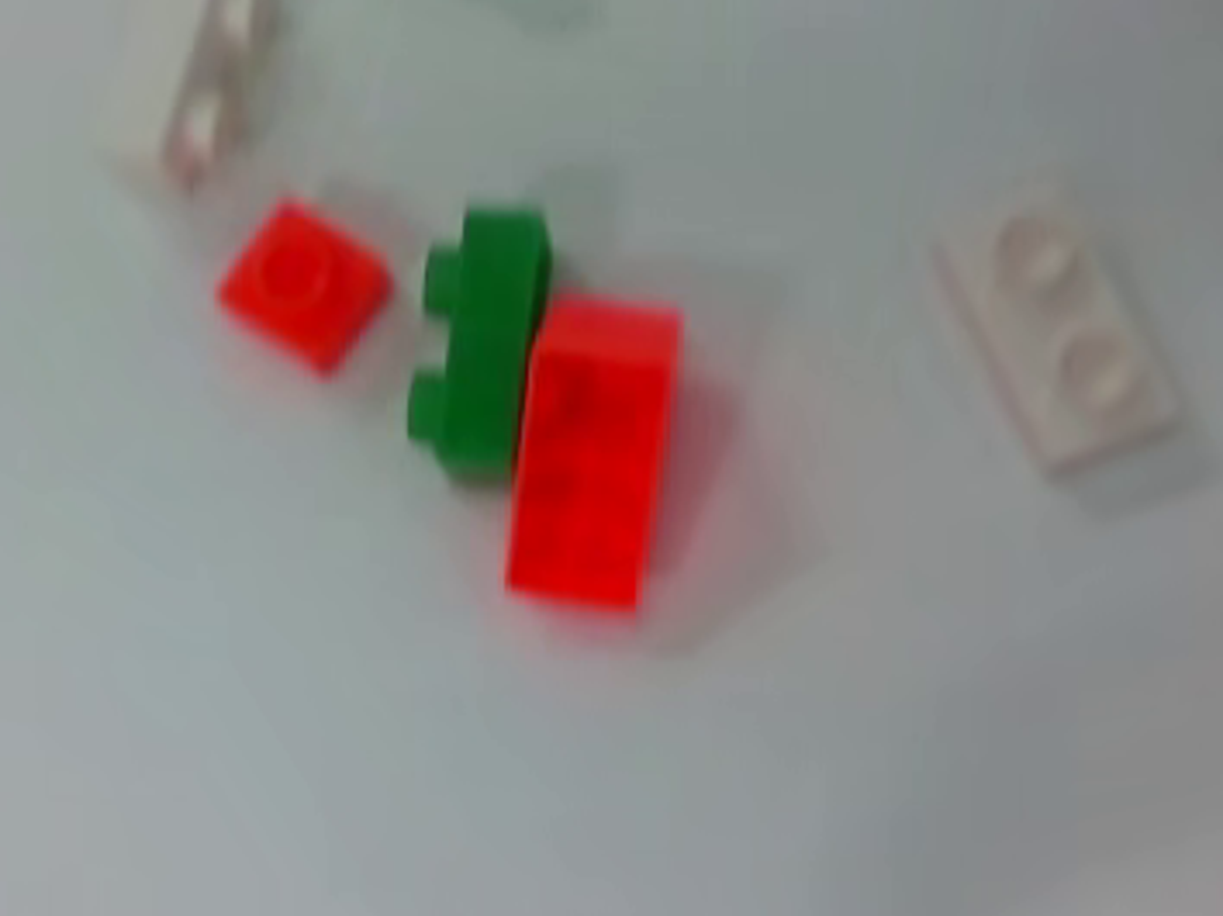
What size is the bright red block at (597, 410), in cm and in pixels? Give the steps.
Physical size ~ 3.5 cm
Endpoints: (571, 601), (612, 303)
Size in the image = sqrt((612 - 571)**2 + (601 - 303)**2) = 301 px
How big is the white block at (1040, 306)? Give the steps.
Physical size ~ 3.2 cm
Endpoints: (988, 211), (1118, 447)
Size in the image = sqrt((1118 - 988)**2 + (447 - 211)**2) = 269 px
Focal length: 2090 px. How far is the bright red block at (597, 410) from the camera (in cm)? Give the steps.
Depth = focal length * physical size / size in the image = 2090 * 3.5 / 301 = 24.3 cm
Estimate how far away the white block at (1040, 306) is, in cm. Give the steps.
Depth = focal length * physical size / size in the image = 2090 * 3.2 / 269 = 24.9 cm
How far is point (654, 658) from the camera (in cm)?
24.8
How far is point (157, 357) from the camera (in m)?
0.263
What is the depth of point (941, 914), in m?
0.237
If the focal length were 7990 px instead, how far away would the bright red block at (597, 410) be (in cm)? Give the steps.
Depth = focal length * physical size / size in the image = 7990 * 3.5 / 301 = 92.9 cm
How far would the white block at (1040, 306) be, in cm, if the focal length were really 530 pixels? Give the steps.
Depth = focal length * physical size / size in the image = 530 * 3.2 / 269 = 6.3 cm
